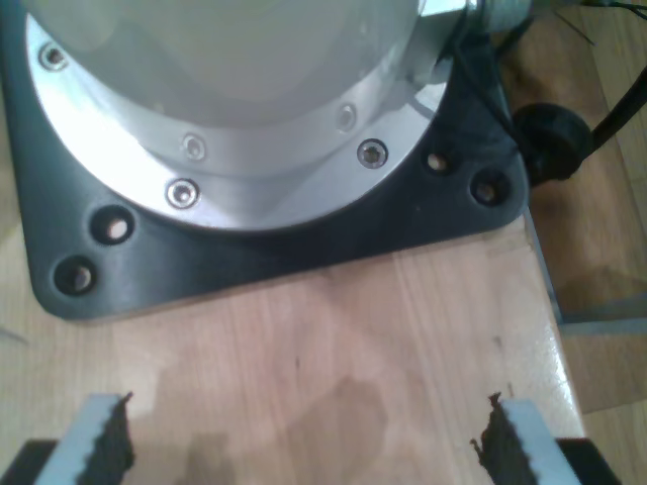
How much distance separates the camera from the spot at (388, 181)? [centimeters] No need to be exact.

approximately 18 cm

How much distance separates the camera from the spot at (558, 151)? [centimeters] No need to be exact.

approximately 18 cm

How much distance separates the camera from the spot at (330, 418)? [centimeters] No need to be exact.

approximately 18 cm

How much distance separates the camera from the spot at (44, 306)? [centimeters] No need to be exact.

approximately 17 cm

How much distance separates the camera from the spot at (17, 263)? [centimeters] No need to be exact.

approximately 18 cm

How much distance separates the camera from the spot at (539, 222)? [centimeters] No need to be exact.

approximately 92 cm

